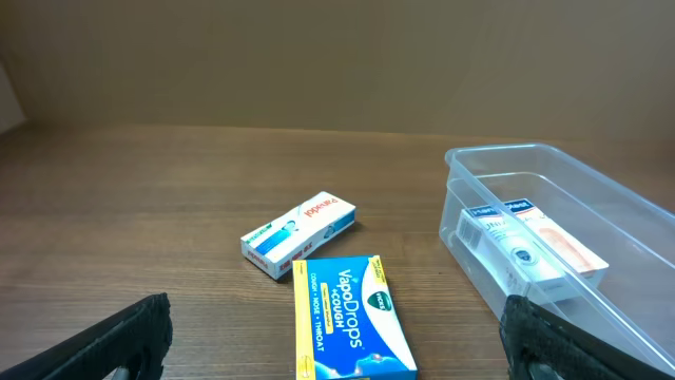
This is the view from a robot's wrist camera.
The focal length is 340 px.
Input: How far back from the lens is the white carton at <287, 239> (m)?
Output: Depth: 0.328 m.
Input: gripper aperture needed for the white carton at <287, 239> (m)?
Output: Around 0.047 m, I'd say.
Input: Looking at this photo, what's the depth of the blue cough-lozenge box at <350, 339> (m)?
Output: Maybe 0.241 m.
